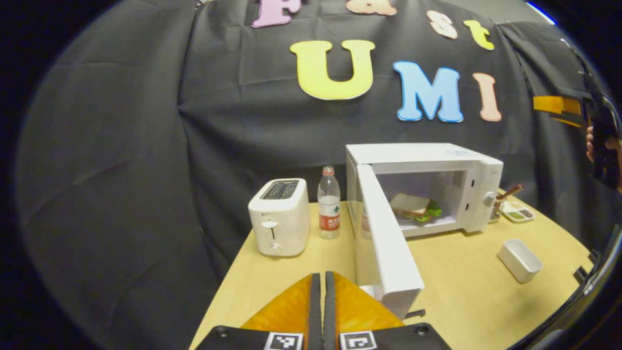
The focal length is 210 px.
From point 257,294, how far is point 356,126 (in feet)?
2.386

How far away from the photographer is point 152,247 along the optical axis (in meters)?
0.524

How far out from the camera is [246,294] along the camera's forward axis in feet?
1.251

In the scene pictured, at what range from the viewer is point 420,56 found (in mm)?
698

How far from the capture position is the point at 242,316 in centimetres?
31.0

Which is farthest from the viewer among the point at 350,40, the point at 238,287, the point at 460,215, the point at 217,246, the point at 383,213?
the point at 217,246

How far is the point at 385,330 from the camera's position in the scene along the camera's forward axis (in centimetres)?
5.7

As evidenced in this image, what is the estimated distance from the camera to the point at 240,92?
73.2cm

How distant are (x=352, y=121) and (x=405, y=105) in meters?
0.261

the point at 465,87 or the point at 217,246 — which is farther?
the point at 217,246

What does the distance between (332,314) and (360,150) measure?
58.3cm

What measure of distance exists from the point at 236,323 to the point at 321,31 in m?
1.121

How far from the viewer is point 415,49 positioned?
690 mm

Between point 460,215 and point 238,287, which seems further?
point 460,215

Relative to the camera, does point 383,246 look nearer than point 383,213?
Yes

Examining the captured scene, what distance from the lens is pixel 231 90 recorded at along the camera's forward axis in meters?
0.728

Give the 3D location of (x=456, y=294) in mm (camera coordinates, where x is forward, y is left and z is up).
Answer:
(297, -321, -299)

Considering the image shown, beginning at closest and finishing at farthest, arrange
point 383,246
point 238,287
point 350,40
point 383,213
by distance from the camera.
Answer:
1. point 383,246
2. point 383,213
3. point 238,287
4. point 350,40

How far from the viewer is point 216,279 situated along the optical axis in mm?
870

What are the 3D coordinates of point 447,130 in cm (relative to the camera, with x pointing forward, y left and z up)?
(79.6, -63.2, 24.8)

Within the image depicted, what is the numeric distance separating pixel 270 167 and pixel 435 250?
677mm

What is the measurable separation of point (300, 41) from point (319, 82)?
0.238 m

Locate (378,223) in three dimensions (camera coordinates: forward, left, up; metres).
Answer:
(0.213, -0.074, -0.060)
